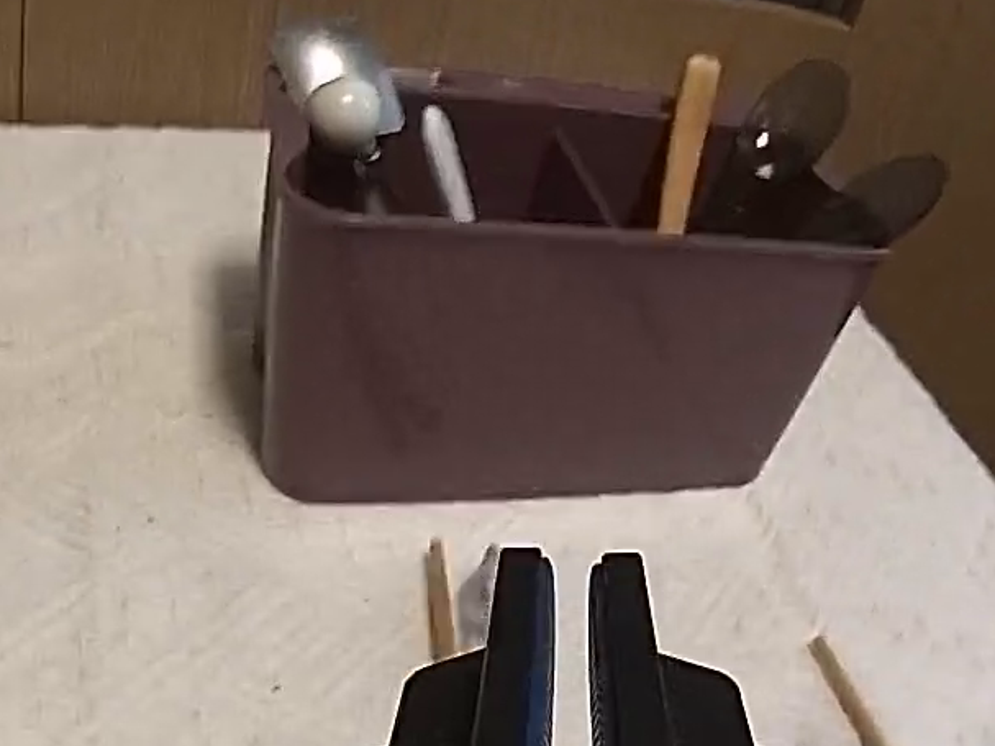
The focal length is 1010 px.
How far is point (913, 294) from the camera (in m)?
0.728
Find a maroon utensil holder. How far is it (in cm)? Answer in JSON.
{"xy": [545, 345], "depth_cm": 28.0}
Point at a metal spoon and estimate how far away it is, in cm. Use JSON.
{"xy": [800, 115], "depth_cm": 33.7}
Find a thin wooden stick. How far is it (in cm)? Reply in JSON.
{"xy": [854, 707], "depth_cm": 28.1}
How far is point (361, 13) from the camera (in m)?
0.450
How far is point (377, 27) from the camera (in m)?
0.458
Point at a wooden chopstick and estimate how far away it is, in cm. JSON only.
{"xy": [436, 559], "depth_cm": 29.2}
